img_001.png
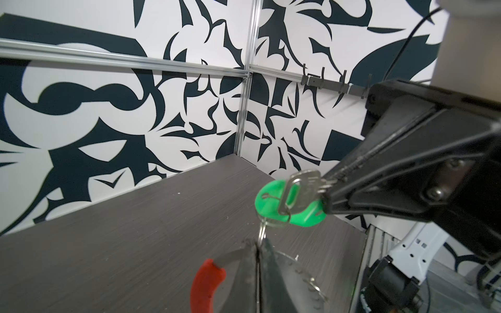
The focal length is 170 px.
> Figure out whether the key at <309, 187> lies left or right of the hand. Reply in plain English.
That's right.
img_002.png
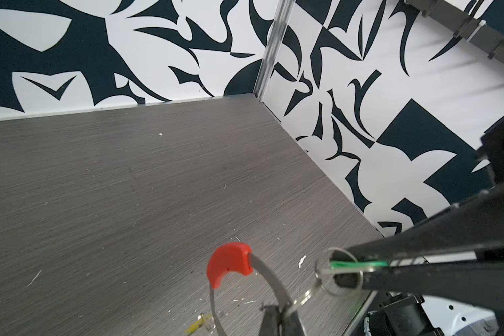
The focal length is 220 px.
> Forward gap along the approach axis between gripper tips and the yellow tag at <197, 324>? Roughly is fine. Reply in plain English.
About 7 in along the axis.
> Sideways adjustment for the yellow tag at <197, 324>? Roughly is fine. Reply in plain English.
Roughly 5 in left for the yellow tag at <197, 324>.
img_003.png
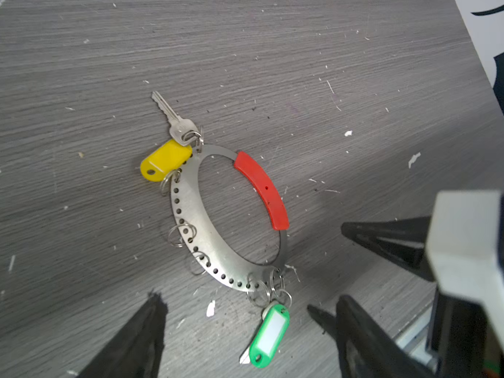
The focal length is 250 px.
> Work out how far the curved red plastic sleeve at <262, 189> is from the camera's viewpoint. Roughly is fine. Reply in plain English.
Close to 9 in.
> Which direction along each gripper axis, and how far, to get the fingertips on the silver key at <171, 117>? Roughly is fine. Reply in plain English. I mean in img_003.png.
3 in left, 1 in up and 6 in forward.
